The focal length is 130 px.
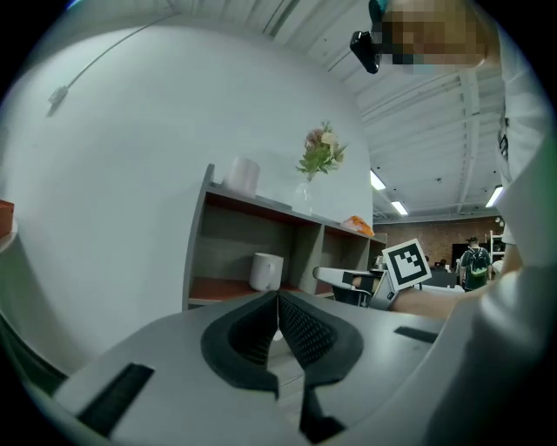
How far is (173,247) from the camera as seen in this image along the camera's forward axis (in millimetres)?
295

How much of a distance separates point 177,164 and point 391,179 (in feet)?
12.152

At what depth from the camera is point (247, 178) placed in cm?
28.5

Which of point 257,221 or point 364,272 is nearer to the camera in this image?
point 364,272

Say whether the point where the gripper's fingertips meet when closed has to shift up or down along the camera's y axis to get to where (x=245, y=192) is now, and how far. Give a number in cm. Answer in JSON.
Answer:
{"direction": "up", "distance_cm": 12.3}

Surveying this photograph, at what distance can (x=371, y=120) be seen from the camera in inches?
52.22

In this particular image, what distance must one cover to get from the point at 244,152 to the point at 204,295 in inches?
16.89

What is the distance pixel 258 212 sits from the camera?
1.134ft

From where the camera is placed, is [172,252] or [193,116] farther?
[193,116]

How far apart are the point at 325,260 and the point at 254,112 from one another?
2.258 feet

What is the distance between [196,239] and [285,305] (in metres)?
0.216

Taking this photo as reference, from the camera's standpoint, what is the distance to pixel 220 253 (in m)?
0.347

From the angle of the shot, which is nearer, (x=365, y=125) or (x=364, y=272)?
(x=364, y=272)

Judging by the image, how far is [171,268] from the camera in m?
0.287

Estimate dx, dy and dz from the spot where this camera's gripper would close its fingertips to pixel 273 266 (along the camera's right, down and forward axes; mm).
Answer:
(-22, 56, 207)

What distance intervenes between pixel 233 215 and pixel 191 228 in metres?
0.167

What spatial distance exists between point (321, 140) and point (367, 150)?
92.6 centimetres

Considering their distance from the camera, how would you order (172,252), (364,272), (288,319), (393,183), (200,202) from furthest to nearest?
(393,183), (172,252), (200,202), (364,272), (288,319)

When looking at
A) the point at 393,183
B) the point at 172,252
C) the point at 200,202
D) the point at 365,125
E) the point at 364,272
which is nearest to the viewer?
the point at 364,272

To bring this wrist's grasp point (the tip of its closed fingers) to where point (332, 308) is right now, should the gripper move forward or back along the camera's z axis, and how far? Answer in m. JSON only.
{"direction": "back", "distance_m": 0.038}

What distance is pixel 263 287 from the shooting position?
309mm

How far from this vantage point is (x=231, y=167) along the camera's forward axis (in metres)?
0.278

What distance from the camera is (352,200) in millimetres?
703

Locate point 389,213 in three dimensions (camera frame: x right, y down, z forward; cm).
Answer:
(381.5, -31.7, 377.8)

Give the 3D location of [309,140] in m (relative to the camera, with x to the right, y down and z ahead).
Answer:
(0.097, -0.268, 0.381)

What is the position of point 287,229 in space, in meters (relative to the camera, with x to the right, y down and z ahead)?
(0.029, 0.023, 0.460)

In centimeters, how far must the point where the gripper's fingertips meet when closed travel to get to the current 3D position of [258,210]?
23.6
